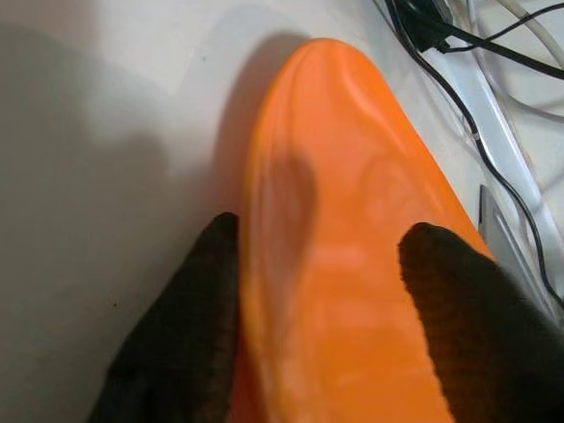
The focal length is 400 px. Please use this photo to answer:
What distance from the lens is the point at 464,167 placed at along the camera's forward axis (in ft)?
1.200

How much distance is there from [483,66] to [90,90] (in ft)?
1.363

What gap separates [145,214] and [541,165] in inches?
18.75

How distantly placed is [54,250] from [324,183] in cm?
9.7

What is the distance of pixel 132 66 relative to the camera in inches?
4.16

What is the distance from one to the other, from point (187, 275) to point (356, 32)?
0.238m

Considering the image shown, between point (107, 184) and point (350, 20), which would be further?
point (350, 20)

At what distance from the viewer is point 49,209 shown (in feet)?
0.267

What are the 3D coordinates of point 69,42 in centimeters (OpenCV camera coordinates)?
(-5.1, -4.0, 9.4)

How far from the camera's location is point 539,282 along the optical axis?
1.443 feet

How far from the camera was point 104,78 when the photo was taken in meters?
0.099

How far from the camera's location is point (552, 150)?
42.1cm

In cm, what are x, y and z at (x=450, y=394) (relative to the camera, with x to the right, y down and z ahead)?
(3.3, 3.6, 7.4)

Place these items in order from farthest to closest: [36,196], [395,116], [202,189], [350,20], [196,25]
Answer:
1. [350,20]
2. [395,116]
3. [196,25]
4. [202,189]
5. [36,196]

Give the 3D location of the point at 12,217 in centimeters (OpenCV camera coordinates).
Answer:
(-5.2, 0.1, 7.6)

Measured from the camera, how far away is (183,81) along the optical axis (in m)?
0.117

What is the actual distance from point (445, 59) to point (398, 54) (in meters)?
0.103

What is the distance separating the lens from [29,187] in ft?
0.264

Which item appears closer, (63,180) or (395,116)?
(63,180)

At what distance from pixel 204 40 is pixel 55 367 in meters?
0.105

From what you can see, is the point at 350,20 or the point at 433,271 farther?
the point at 350,20

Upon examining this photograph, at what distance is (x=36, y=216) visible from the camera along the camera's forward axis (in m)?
0.079

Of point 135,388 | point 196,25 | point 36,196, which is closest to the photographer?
point 135,388
